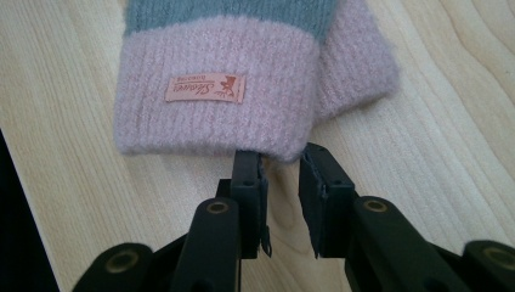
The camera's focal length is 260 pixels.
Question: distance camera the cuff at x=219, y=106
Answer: 0.097 m.

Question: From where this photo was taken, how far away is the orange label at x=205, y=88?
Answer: 0.098 m.

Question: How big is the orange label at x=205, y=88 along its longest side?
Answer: 0.030 m.

